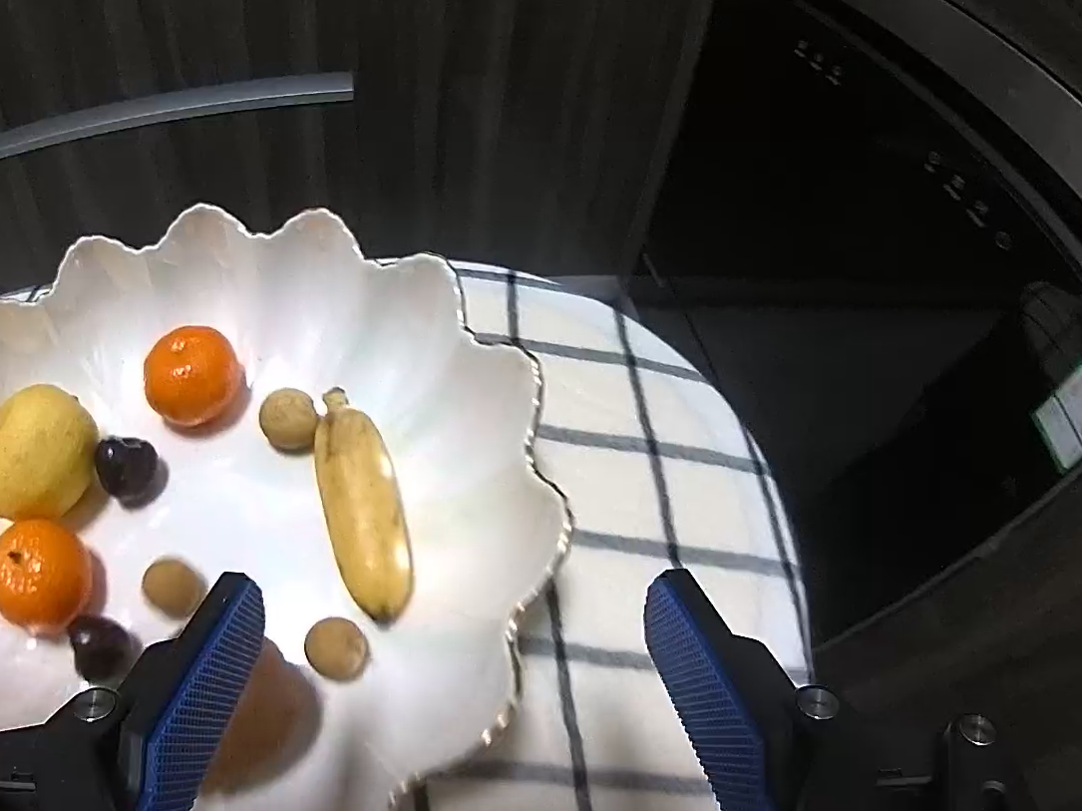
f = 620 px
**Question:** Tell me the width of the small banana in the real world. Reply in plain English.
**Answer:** Somewhere near 30 mm.

